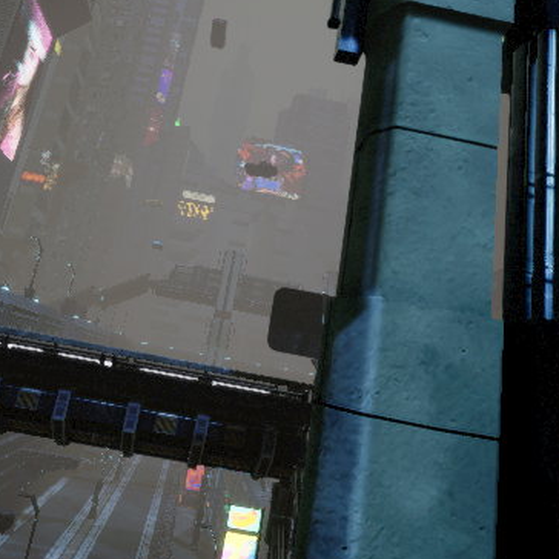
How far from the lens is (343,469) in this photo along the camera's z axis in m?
2.78

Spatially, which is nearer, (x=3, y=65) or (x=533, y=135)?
(x=533, y=135)

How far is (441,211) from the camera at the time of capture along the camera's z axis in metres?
3.11

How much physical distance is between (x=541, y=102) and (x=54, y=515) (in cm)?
4112

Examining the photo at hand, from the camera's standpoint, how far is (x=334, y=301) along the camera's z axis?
320 centimetres

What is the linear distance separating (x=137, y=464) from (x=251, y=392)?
175ft

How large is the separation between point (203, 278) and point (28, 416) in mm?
55533

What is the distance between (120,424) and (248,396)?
2486 mm

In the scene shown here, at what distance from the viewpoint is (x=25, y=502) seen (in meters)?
35.4

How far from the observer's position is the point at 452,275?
3.05 metres

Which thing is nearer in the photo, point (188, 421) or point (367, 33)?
point (367, 33)

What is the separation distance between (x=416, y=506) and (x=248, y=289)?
6289 cm

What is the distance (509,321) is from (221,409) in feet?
24.4

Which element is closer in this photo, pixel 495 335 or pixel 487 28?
pixel 495 335

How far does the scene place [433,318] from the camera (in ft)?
9.61

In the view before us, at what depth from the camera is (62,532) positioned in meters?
32.9

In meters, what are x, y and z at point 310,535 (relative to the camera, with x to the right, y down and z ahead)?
(0.15, 1.37, 2.83)

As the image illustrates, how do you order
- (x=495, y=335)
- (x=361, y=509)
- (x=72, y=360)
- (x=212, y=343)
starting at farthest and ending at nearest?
(x=212, y=343) > (x=72, y=360) > (x=495, y=335) > (x=361, y=509)

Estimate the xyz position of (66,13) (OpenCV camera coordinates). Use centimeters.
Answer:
(-2156, -2701, 4578)

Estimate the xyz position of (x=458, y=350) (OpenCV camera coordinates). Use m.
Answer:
(0.99, 0.39, 2.92)

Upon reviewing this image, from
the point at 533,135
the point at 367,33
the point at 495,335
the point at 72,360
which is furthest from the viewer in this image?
the point at 72,360

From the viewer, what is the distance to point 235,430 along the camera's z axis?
32.1 ft

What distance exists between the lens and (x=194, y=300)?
65903mm
